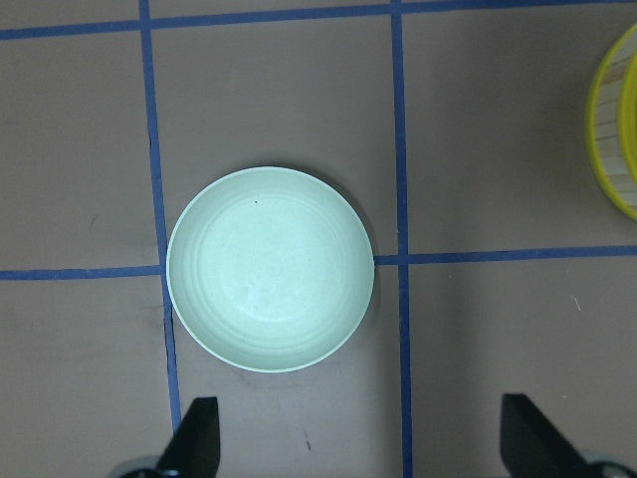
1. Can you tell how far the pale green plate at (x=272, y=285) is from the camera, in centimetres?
47.0 cm.
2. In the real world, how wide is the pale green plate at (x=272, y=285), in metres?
0.202 m.
